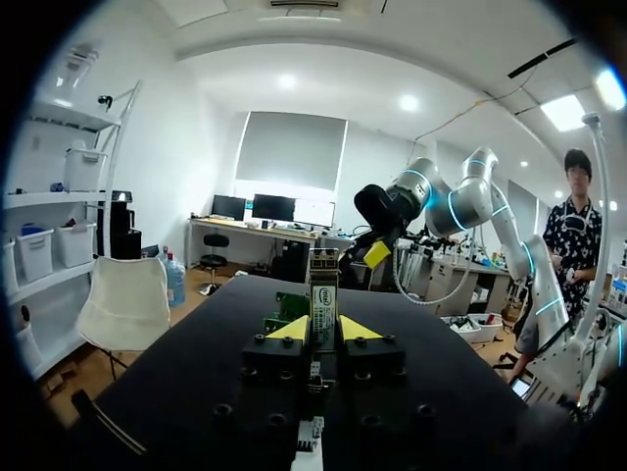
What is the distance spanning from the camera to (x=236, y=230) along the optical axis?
95.80 inches

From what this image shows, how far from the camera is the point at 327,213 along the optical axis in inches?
113.59

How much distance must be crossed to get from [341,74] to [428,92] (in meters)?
0.981

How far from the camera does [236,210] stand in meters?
3.005

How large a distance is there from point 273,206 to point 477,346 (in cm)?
303.1

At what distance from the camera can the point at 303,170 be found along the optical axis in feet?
9.802

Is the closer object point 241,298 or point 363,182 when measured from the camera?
point 241,298

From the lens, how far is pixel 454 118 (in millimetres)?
1916

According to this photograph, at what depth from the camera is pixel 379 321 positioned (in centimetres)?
51.4

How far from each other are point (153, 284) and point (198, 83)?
2.553m

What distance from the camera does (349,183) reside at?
3.009 m

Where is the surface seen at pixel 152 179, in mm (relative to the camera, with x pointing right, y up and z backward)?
(-1843, 658, -1583)

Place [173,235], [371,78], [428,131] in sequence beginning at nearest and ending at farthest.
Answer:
1. [371,78]
2. [173,235]
3. [428,131]

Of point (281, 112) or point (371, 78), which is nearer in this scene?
point (371, 78)

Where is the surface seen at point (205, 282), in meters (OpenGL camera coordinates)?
(-1.480, -0.526, -2.251)

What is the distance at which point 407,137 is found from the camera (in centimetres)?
298.5

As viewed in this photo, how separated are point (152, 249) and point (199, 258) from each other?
102.5cm
